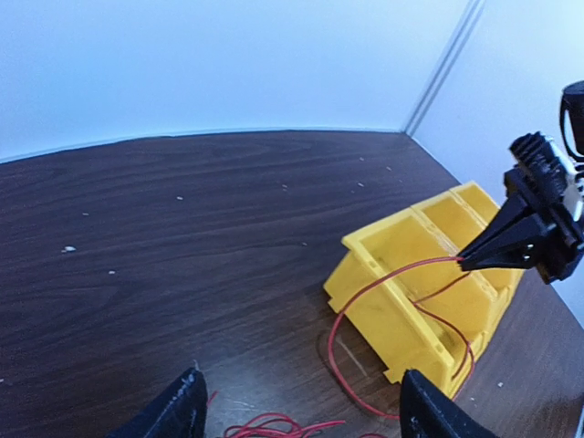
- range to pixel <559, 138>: 47.7 cm
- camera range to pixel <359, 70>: 55.0 cm
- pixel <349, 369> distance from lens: 25.9 cm
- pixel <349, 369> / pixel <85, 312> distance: 23.9 cm
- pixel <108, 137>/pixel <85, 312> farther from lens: pixel <108, 137>
